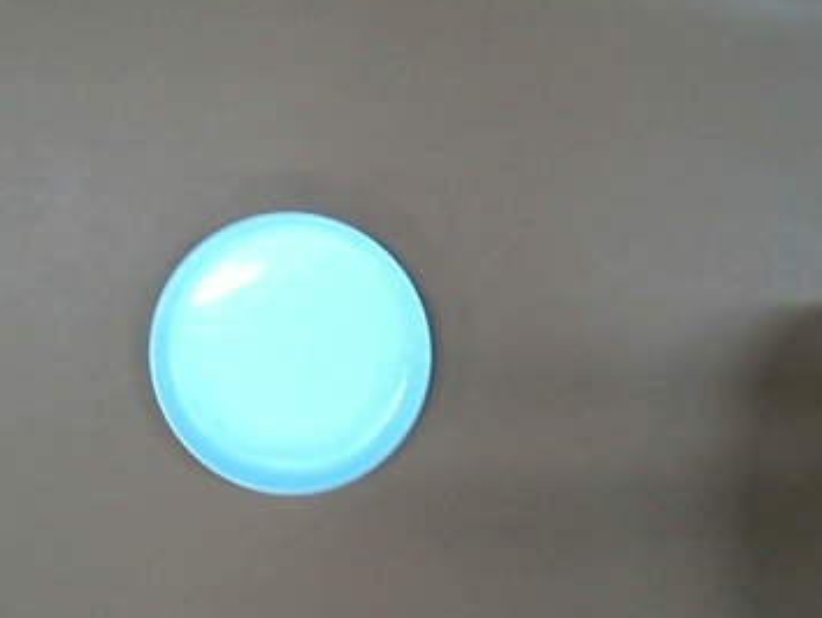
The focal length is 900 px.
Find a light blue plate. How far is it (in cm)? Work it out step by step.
Position in the image: (291, 349)
Endpoints: (149, 354), (430, 354)
Size in pixels = 430 - 149 = 281 px
Physical size ≈ 18.7 cm
Depth = focal length * physical size / size in pixels = 900 * 18.7 / 281 = 59.9 cm
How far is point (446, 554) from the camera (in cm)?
62.8
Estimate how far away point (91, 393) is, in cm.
61.2
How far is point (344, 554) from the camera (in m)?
0.626
